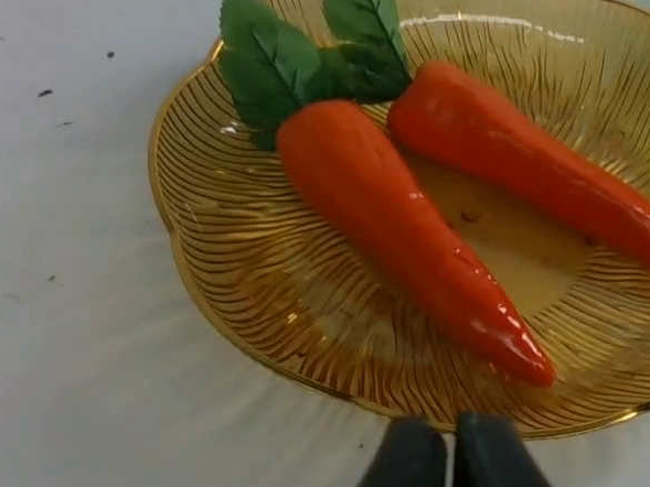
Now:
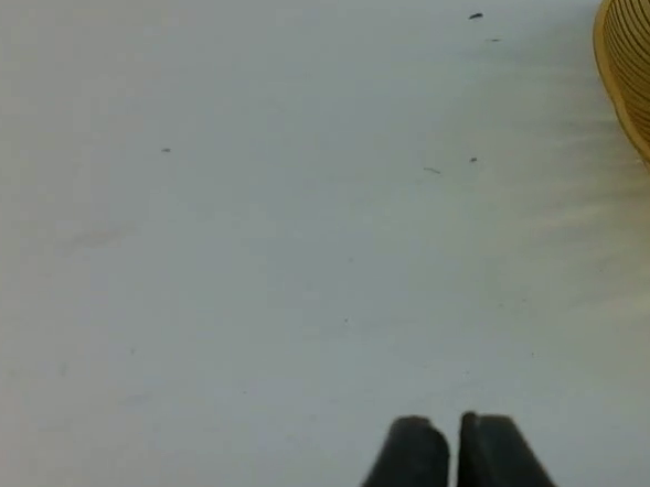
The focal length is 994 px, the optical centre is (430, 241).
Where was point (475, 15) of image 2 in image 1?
[44, 93]
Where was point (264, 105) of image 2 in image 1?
out of view
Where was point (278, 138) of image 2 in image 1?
out of view
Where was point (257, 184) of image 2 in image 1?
out of view
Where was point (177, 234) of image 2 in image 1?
out of view
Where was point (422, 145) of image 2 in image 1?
out of view
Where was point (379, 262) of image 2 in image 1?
out of view
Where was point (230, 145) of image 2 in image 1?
out of view
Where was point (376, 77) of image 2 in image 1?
out of view
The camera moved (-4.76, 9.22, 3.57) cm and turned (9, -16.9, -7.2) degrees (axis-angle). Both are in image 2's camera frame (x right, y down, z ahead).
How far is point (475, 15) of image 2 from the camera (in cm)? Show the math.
In image 1: (44, 93)
Lens distortion: small
Without the rotation = (44, 93) rotated by (-9, 16.9, 7.2) degrees = (368, 229)
Parallax in y = 229 - 15 = 214 px
Pixels from centre = 229 - 241 = -12 px
Depth = (focal length × move down - pixels from centre × move ahead) / parallax = (994 × 9.22 - (-12) × 3.57) / 214 = (9164.68 - (-42.84)) / 214 = 9207.52 / 214 = 43.0 cm
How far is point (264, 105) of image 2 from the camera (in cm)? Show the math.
In image 1: out of view, so can't triangulate
Depth by eye ≈ 38.0 cm
